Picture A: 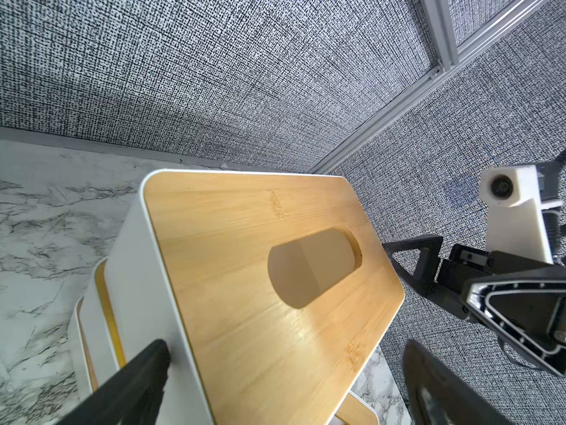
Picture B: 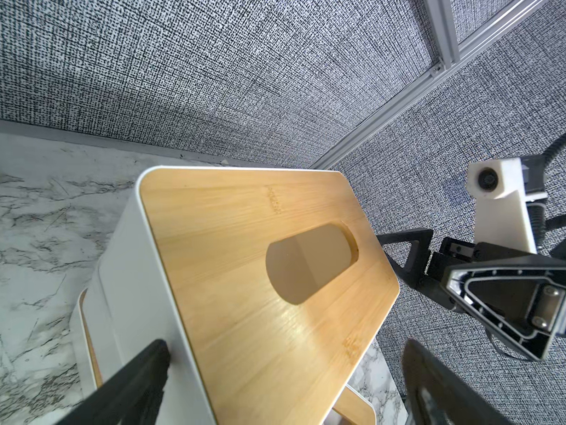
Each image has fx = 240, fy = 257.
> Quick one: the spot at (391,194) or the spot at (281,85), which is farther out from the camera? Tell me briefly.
The spot at (391,194) lies farther out.
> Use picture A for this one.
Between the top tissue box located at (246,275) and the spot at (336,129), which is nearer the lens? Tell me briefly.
The top tissue box located at (246,275) is closest.
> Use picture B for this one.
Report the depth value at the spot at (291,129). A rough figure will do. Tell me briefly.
That's 62 cm.
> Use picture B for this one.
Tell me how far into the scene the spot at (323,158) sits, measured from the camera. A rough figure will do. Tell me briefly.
Maybe 82 cm.
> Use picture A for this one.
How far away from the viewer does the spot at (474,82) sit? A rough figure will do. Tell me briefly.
Maybe 58 cm.
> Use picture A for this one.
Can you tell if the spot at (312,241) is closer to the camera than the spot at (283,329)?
No
